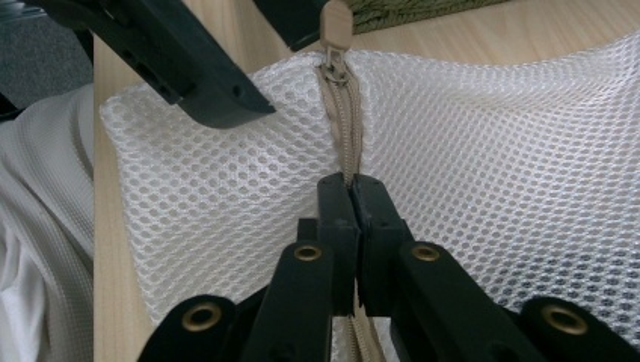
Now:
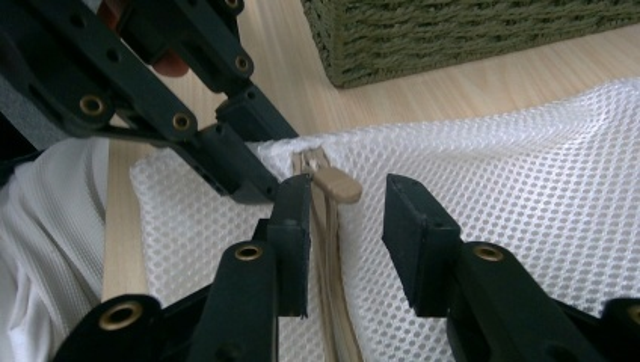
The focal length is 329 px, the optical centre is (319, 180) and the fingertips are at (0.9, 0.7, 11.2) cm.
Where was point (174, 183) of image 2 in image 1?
[157, 125]
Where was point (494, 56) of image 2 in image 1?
[514, 0]
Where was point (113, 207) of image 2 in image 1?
[102, 162]
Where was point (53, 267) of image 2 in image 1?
[43, 229]
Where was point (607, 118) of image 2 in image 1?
[635, 72]
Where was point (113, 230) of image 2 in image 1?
[103, 185]
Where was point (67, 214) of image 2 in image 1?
[54, 175]
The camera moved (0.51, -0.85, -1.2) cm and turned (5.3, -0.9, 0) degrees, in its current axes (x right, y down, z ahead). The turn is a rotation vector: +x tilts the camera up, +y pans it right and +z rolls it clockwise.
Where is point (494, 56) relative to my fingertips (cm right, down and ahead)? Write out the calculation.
Match in image 1: (514, 0)
Lens distortion: small
With the camera's turn undone = (514, 0) rotated by (-5.3, 0.9, 0) degrees = (512, 36)
Shift in y = 36 - 56 = -20 px
Pixels from centre = 36 - 180 = -144 px
Depth = (focal length * move down - pixels from centre * move ahead) / shift = (329 * (-0.85) - (-144) * (-1.2)) / (-20) = (-279.65 - 172.8) / (-20) = -452.45 / (-20) = 22.6 cm
Right of the camera = (x - centre x) * depth / focal length = (494 - 319) * 22.6 / 329 = 12.0 cm
Down from the camera = (y - centre y) * depth / focal length = (56 - 180) * 22.6 / 329 = -8.5 cm
From the fingertips = (right, down, depth) - fingertips = (12.0, -8.5, 22.6) - (0.9, 0.7, 11.2) = (11.1, -9.2, 11.4) cm
Is that point where the fingertips would close? no
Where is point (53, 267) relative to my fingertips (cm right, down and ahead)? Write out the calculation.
Match in image 1: (43, 229)
Lens distortion: small
With the camera's turn undone = (43, 229) rotated by (-5.3, 0.9, 0) degrees = (47, 260)
Shift in y = 260 - 267 = -7 px, too small to triangulate
Estimated depth: about 23.6 cm
Right of the camera: about -19.3 cm
Down from the camera: about 6.3 cm
From the fingertips = (right, down, depth) - fingertips = (-19.3, 6.3, 23.6) - (0.9, 0.7, 11.2) = (-20.2, 5.6, 12.4) cm
Is that point where the fingertips would close? no
